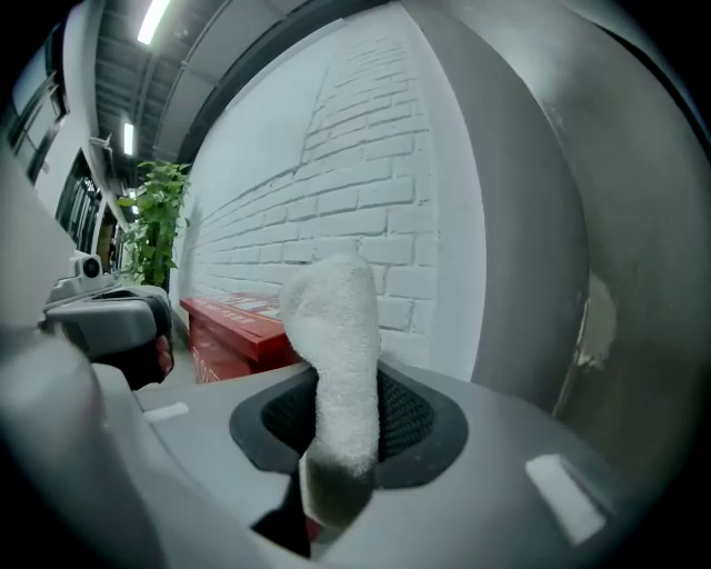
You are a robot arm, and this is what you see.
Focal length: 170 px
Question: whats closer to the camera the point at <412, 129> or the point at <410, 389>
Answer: the point at <410, 389>

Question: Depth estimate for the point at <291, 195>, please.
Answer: 46.9 centimeters

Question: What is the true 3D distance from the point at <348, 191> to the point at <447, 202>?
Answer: 22.5 centimeters

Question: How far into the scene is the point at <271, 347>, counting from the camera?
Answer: 12.2 centimeters

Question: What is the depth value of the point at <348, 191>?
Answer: 37.4 centimeters

